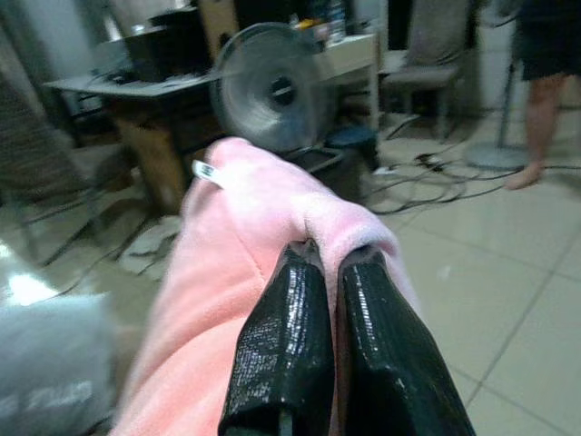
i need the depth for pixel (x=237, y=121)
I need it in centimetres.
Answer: 114.4
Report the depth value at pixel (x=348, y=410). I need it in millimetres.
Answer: 64
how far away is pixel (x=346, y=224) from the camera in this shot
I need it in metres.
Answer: 0.086
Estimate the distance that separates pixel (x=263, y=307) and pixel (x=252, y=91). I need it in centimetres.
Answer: 116.9
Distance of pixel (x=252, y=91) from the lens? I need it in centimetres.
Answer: 115.7
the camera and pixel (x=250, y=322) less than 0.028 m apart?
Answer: no
